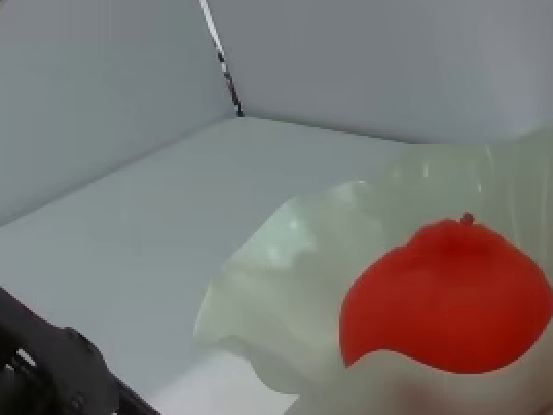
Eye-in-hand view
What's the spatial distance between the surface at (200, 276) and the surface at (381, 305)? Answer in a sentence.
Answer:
The distance from the surface at (200, 276) to the surface at (381, 305) is 25.3 cm.
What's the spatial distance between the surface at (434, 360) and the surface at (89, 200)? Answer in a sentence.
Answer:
The distance from the surface at (434, 360) to the surface at (89, 200) is 49.9 cm.
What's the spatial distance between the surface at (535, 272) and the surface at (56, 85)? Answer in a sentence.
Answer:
The distance from the surface at (535, 272) to the surface at (56, 85) is 52.7 cm.
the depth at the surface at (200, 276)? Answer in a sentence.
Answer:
From the look of it, the surface at (200, 276) is 71.9 cm from the camera.
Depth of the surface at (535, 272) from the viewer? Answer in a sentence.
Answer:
The z-distance from the camera to the surface at (535, 272) is 48.9 cm.
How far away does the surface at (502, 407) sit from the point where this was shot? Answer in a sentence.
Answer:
Measured from the camera, the surface at (502, 407) is 45.7 cm away.
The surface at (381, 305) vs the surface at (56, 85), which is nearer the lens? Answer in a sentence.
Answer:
The surface at (381, 305) and the surface at (56, 85) differ in depth, and the closer of them is the surface at (381, 305).
